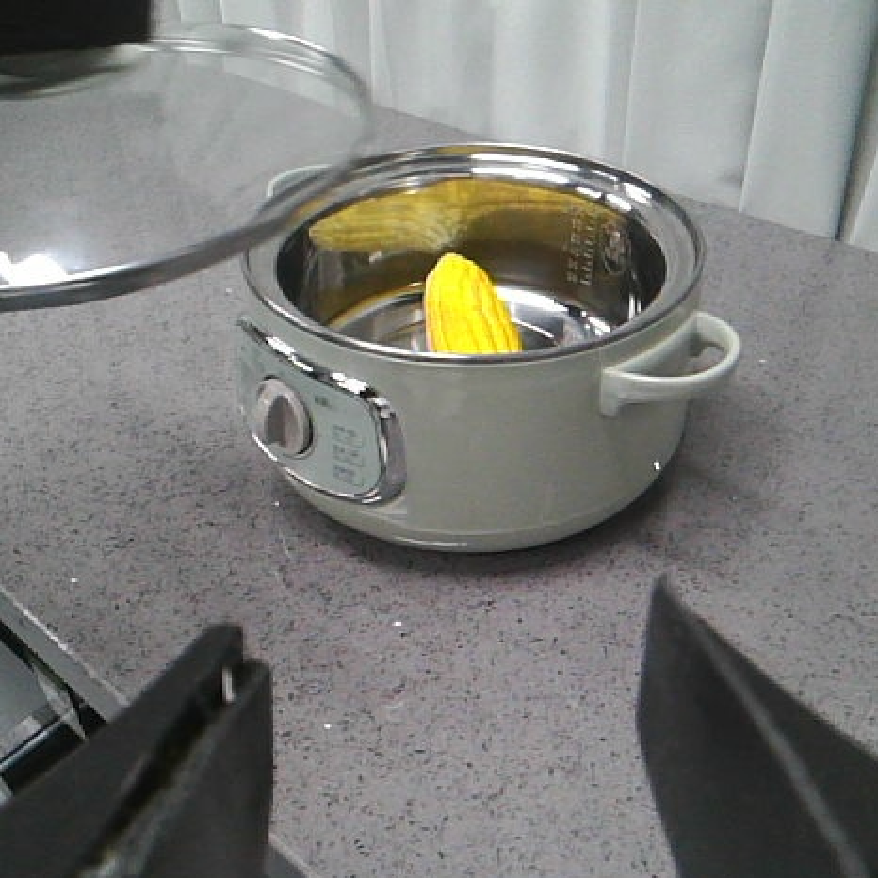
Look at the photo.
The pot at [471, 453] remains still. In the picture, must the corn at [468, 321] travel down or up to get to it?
Down
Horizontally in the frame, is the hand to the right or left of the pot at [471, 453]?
Left
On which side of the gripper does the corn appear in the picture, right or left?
Right
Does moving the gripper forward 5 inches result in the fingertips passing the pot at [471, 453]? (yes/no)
No
